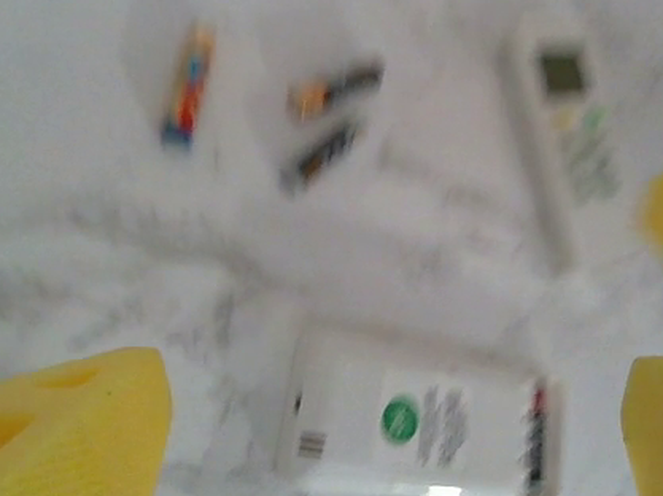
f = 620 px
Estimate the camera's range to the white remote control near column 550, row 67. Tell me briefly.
The white remote control near column 550, row 67 sits 31.1 cm from the camera.
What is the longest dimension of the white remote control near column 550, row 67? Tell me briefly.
At full length, the white remote control near column 550, row 67 measures close to 12.8 cm.
